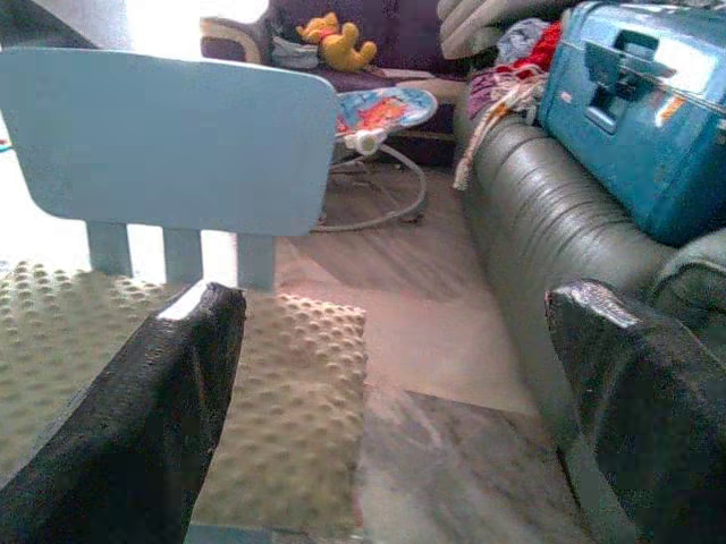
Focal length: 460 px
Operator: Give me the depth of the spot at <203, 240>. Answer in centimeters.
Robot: It's roughly 61.9 cm from the lens.
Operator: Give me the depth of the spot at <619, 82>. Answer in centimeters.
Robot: It's roughly 76.5 cm from the lens.
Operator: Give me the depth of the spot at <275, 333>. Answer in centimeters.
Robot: It's roughly 50.7 cm from the lens.
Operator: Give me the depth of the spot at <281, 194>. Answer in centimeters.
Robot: It's roughly 55.4 cm from the lens.
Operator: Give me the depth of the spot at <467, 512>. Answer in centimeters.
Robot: It's roughly 78.8 cm from the lens.
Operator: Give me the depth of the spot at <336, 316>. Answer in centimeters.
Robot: It's roughly 56.0 cm from the lens.
